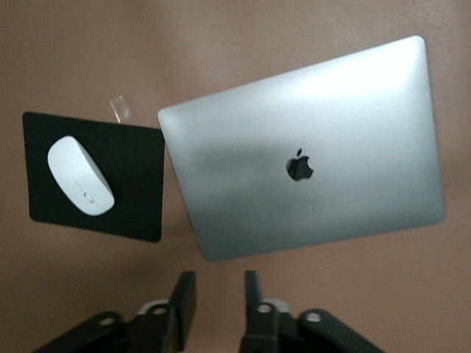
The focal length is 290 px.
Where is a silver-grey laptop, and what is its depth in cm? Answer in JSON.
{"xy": [318, 154], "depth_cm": 33.3}
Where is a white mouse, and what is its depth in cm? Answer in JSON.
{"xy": [79, 178], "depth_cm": 37.2}
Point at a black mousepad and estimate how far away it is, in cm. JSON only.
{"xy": [126, 152], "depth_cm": 37.7}
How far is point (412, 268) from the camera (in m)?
0.36
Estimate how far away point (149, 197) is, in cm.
38.8
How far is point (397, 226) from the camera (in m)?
0.34
